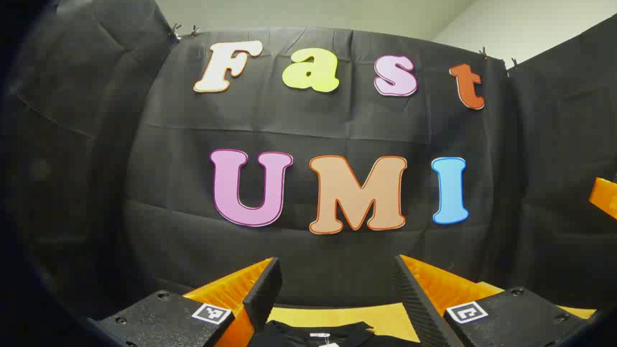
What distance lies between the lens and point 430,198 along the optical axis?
0.71 metres

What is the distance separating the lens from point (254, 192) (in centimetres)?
75.0

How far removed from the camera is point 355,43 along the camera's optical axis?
0.80 m

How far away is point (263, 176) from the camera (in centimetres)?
75.4

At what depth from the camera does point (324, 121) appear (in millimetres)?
766

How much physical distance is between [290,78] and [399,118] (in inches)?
17.59

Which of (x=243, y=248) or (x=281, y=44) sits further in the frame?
(x=281, y=44)

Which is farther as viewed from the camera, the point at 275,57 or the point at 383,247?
the point at 275,57

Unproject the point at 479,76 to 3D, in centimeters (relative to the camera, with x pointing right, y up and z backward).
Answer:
(74.9, 47.3, -70.8)

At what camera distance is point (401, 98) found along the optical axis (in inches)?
29.75

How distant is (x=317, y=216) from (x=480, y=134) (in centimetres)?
70.4

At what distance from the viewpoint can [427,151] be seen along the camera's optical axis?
2.381ft

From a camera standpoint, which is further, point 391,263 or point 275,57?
point 275,57

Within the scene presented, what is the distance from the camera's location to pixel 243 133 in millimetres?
780

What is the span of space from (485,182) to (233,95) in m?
1.03

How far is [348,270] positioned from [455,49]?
1.17 meters

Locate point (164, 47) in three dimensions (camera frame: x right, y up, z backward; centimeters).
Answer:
(-75.1, 65.7, -79.1)

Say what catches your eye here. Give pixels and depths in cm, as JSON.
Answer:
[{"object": "wooden tabletop", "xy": [382, 319], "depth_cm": 55.5}]
